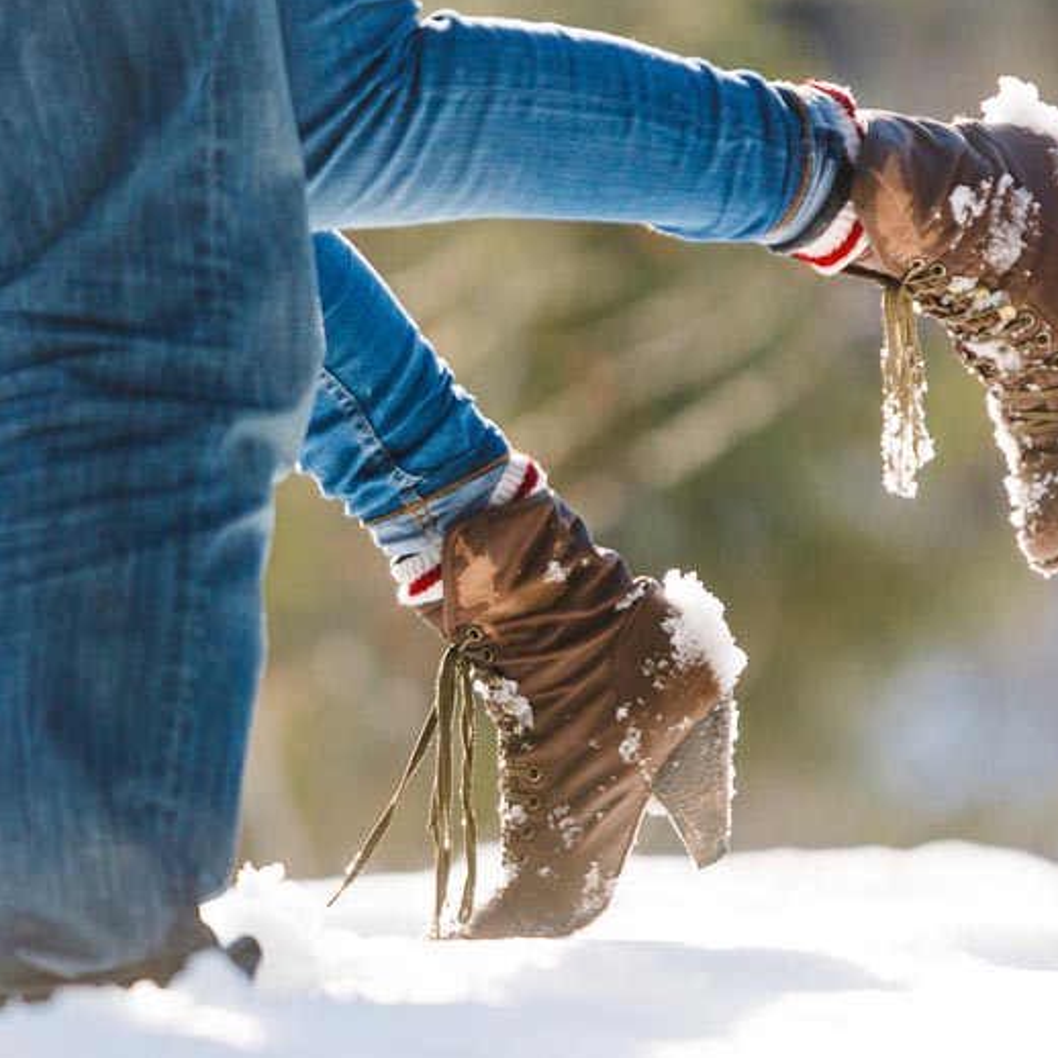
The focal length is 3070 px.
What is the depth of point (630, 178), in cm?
174.6
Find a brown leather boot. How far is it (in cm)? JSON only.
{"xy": [1018, 311], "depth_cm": 191.5}
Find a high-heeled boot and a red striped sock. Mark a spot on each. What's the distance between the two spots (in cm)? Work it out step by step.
High-heeled boot: pixel (568, 715), depth ≈ 187.5 cm
Red striped sock: pixel (431, 562), depth ≈ 187.2 cm
Difference across the image ≈ 12.6 cm
Depth difference = 187.5 − 187.2 = 0.3 cm
Straight-line distance = √(difference across the image² + depth difference²) = √(12.6² + 0.3²) = 12.6 cm
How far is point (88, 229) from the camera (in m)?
1.422
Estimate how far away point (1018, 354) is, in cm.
193.5
